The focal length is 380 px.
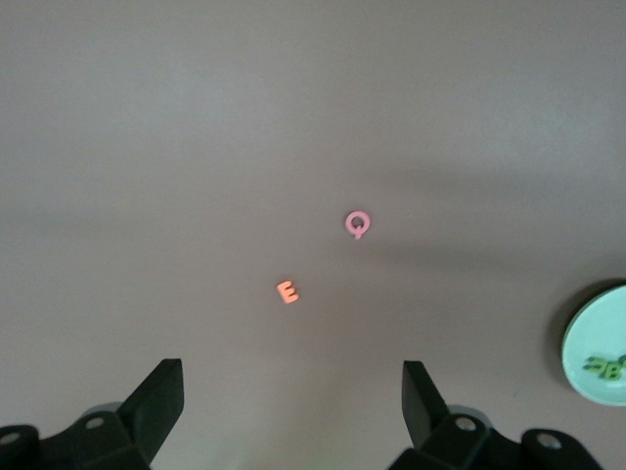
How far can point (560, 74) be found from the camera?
478 mm

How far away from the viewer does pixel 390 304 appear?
566 mm

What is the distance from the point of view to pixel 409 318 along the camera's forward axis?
57.2 centimetres

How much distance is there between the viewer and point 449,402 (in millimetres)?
610

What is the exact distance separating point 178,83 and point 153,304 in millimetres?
321

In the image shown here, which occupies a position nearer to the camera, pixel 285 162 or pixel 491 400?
pixel 285 162

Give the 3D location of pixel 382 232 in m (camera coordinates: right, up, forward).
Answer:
(0.095, 0.009, 0.538)

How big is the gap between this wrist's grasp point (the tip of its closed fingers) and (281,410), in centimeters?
51.0

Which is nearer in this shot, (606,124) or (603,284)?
(606,124)

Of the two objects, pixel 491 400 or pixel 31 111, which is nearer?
pixel 31 111

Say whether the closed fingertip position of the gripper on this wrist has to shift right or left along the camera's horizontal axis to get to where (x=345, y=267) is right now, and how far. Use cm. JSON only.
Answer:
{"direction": "right", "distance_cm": 5.3}

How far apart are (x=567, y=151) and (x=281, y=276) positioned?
42.8 cm

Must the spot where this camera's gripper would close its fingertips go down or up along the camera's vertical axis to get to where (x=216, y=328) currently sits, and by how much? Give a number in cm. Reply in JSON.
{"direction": "down", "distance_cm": 7.6}

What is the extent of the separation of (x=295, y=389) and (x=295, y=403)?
1.11 inches

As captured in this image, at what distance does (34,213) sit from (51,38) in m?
0.238

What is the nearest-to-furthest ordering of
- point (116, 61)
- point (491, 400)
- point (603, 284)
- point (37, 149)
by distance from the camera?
point (116, 61) < point (37, 149) < point (603, 284) < point (491, 400)

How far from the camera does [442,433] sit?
0.102 m

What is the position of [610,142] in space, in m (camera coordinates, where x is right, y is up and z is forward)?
(0.391, 0.128, 0.499)

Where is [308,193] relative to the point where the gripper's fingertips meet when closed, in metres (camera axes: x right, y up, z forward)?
(0.000, 0.125, 0.361)

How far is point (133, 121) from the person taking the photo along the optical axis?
0.505 metres

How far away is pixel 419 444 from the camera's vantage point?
0.292ft

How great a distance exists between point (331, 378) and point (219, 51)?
49.9 cm

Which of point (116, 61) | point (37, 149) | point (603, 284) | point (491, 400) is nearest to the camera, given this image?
point (116, 61)

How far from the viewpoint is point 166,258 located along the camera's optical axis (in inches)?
21.88

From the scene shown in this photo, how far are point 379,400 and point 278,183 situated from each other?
0.382 meters

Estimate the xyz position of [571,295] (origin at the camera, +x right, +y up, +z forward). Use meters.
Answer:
(0.379, -0.083, 0.557)

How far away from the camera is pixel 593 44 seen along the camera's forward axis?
1.537 ft
